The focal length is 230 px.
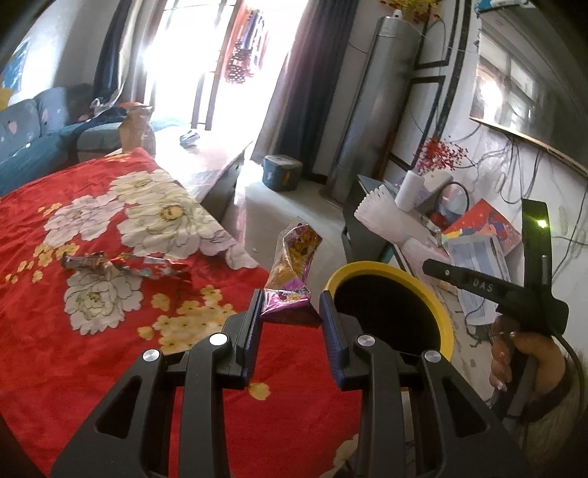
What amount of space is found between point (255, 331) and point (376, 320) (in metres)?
0.473

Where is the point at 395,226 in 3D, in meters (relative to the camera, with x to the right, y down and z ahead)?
(0.125, -0.019, 0.256)

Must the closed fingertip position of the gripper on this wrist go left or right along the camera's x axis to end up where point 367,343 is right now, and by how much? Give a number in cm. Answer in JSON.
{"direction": "right", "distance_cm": 2.7}

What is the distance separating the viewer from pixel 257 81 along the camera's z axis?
7.384 ft

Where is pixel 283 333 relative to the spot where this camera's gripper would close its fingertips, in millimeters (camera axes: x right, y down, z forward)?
(-9, 55, 77)

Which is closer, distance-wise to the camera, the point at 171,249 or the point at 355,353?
the point at 355,353

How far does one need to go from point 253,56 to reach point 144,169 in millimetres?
2580

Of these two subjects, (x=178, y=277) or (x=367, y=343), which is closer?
(x=367, y=343)

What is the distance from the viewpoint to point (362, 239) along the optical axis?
106.4 cm

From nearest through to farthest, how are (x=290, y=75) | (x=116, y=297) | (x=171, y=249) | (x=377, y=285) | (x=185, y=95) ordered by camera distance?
(x=116, y=297) < (x=171, y=249) < (x=377, y=285) < (x=290, y=75) < (x=185, y=95)

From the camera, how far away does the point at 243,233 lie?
1.297 m

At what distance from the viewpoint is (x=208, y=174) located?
84.2 centimetres

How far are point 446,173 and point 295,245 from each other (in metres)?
1.214

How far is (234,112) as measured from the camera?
2308 millimetres

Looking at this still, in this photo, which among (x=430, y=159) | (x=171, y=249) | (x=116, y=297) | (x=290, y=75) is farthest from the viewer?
(x=290, y=75)

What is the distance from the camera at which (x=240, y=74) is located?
2207 mm

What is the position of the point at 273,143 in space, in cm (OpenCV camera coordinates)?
(-17.6, -89.1, 192.1)

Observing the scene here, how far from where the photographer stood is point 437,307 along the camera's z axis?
1.243 feet

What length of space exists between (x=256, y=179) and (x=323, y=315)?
197.3 cm

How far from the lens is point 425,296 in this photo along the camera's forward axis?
16.07 inches

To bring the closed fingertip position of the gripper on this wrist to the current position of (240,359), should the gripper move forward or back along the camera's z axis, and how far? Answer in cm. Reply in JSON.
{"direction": "back", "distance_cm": 6.1}

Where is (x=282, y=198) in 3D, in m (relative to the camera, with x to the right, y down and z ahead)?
(-0.087, -0.343, 1.778)

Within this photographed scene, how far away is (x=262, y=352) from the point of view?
186mm

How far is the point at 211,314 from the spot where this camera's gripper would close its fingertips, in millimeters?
117

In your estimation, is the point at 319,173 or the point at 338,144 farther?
the point at 319,173

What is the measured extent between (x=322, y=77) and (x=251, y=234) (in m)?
1.464

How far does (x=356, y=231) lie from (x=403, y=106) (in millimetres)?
1291
